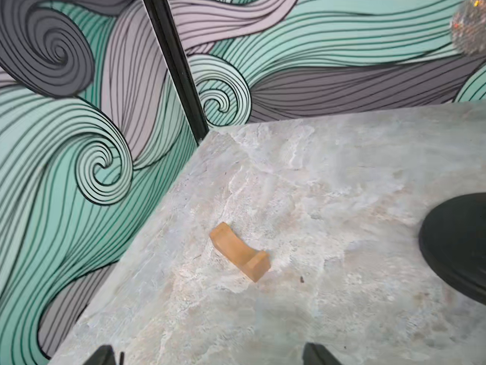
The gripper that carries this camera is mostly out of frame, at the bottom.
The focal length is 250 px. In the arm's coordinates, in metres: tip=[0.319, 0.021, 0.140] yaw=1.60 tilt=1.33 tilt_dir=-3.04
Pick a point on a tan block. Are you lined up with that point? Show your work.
Tan block: at (239, 252)
Going straight down, the gripper lands: below the image
Gap right in the image ~ -0.004 m
Gap up in the image ~ 0.153 m
Image right, in the arm's axes = (cos(yaw), sin(yaw)) = (cos(1.60), sin(1.60)) = (-0.029, 1.000)
Image up, in the arm's axes = (-sin(yaw), cos(yaw)) = (-1.000, -0.029)
Move = gap right * image right + gap up * image up = -0.004 * (-0.029, 1.000) + 0.153 * (-1.000, -0.029) = (-0.153, -0.008) m
New position = tip + move = (0.319, 0.021) + (-0.153, -0.008) = (0.166, 0.013) m
Distance to move = sqrt((-0.153)**2 + (-0.008)**2) = 0.153 m
Lined up (within 0.02 m)? 0.153 >= 0.02, so no
